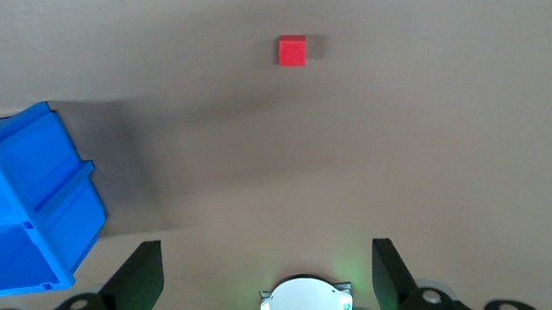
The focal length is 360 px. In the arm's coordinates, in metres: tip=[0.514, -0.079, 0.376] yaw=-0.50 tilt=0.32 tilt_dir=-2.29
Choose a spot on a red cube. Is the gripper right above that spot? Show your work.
Red cube: at (291, 51)
Spot straight below the gripper: (298, 54)
Gap right in the image ≈ -0.009 m
Gap up in the image ≈ 0.004 m
Image right, in the arm's axes = (cos(yaw), sin(yaw)) = (cos(-0.50), sin(-0.50)) = (0.878, -0.479)
Image up, in the arm's axes = (-sin(yaw), cos(yaw)) = (0.479, 0.878)
Move = gap right × image right + gap up × image up = -0.009 × (0.878, -0.479) + 0.004 × (0.479, 0.878) = (-0.006, 0.008) m
New position = tip + move = (0.514, -0.079) + (-0.006, 0.008) = (0.508, -0.071) m
Length of the move = √((-0.006)² + 0.008²) = 0.010 m
Lined up (within 0.02 m)? 0.010 < 0.02, so yes
